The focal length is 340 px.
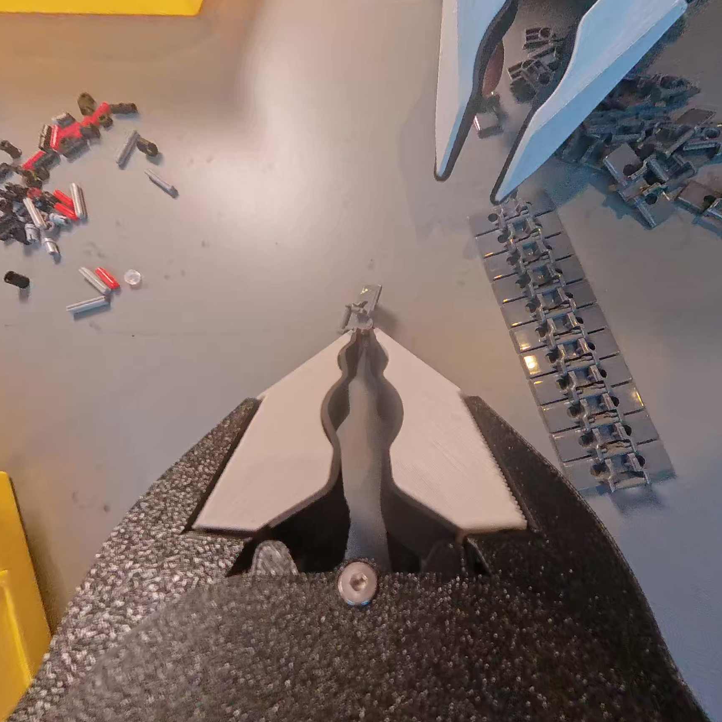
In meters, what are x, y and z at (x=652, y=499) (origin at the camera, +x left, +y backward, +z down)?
(-0.115, -0.130, 0.055)

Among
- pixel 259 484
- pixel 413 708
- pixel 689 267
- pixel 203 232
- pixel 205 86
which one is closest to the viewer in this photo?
pixel 413 708

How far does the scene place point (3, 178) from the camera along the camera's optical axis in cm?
22.7

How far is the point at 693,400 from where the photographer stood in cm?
13.5

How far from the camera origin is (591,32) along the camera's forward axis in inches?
3.96

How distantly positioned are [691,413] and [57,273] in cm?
32.9

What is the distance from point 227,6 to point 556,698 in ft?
1.133

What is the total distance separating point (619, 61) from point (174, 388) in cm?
21.6

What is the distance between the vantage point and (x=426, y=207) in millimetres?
174

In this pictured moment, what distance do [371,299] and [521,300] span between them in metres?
0.069

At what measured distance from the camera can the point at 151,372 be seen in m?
0.180

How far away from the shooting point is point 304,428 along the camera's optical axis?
0.282 ft

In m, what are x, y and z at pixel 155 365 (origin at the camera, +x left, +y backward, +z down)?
(0.109, -0.181, 0.003)

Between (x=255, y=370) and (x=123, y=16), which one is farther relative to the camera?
(x=123, y=16)

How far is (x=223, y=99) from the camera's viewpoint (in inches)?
8.30

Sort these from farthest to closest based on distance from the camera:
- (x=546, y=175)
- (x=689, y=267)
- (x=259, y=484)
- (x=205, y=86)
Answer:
(x=205, y=86), (x=546, y=175), (x=689, y=267), (x=259, y=484)

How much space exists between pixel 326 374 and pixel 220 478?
4.4cm

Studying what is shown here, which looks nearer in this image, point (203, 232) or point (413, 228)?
point (413, 228)

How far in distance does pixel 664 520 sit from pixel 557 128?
0.150 m

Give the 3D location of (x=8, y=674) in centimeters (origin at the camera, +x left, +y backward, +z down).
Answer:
(13.1, -12.5, 11.7)

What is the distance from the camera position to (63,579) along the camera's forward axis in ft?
0.538

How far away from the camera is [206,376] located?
0.573 feet

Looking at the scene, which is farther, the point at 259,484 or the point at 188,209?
the point at 188,209
